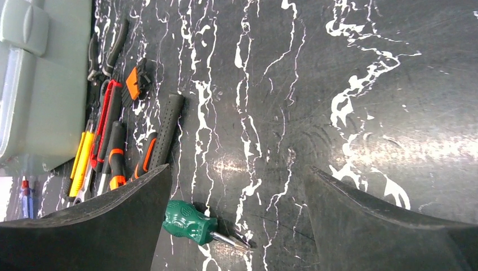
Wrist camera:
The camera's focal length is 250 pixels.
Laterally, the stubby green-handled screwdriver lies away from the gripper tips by 42 millimeters to the left.
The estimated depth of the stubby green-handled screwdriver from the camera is 230 millimeters.
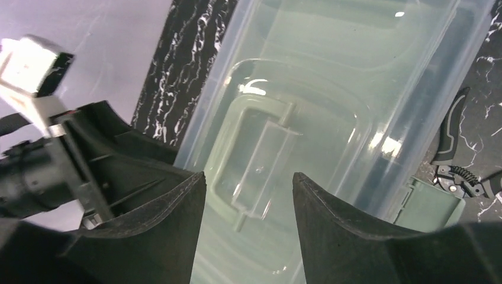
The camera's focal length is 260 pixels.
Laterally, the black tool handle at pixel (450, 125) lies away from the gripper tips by 268 millimeters to the right.
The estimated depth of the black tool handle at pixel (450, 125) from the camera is 329 millimeters.
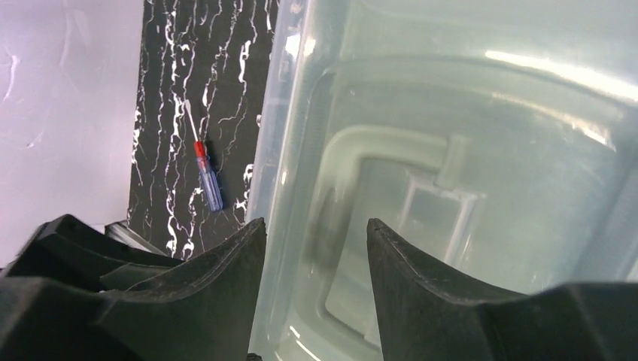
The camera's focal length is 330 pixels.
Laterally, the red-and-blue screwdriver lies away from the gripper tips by 150 millimeters to the left.
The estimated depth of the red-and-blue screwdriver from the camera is 468 millimeters.
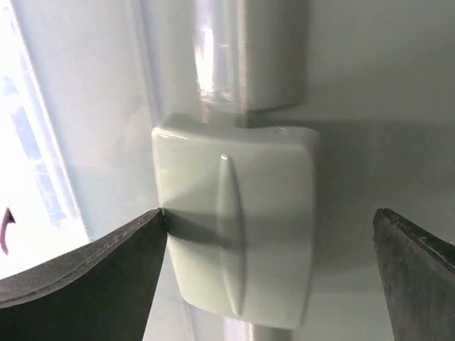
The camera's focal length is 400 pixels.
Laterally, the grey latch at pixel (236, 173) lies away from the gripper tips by 4 millimeters to the left.
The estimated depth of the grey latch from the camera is 133 millimeters.
